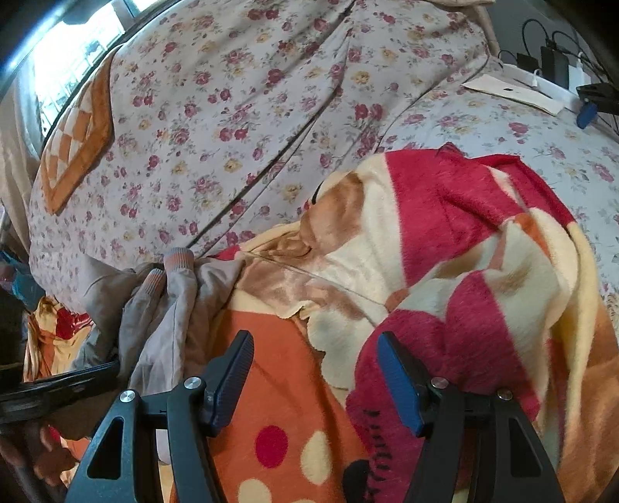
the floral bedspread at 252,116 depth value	29.2 centimeters
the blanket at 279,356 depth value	19.9 centimeters
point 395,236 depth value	18.3 centimeters
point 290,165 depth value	30.2 centimeters
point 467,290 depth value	9.0 centimeters
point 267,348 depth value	20.9 centimeters
